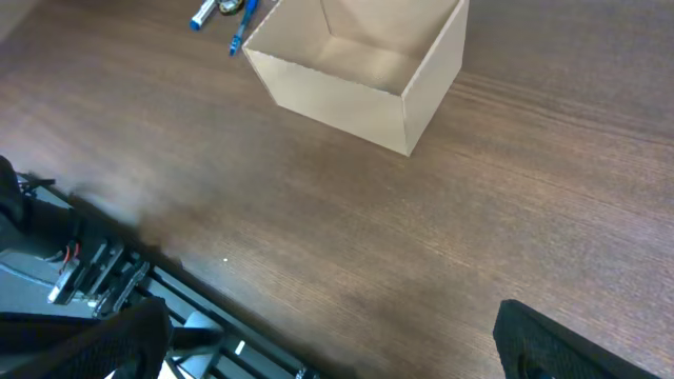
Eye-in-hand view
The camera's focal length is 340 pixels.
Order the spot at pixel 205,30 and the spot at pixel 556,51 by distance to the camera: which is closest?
The spot at pixel 556,51
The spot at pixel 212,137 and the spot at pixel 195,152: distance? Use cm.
3.0 centimetres
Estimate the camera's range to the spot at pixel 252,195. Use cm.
41.1 centimetres
